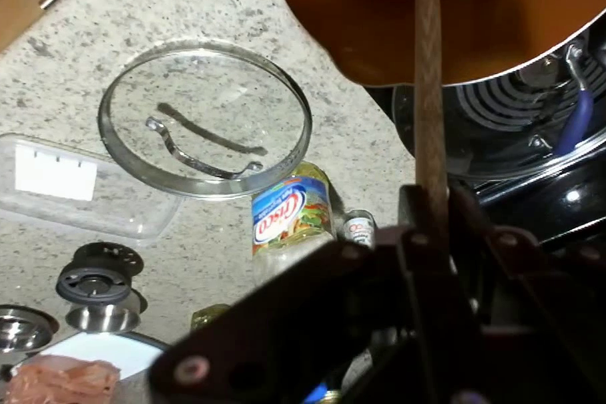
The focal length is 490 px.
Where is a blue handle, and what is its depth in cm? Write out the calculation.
Position in the image: (574, 129)
Opposite edges: (563, 155), (590, 92)
Size in the image = sqrt((590 - 563)^2 + (155 - 92)^2) = 69 px
Physical size: about 6.5 cm
Distance = focal length * physical size / size in the image = 490 * 6.5 / 69 = 46.2 cm
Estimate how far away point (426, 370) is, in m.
0.077
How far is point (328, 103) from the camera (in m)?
0.564
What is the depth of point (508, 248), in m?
0.124
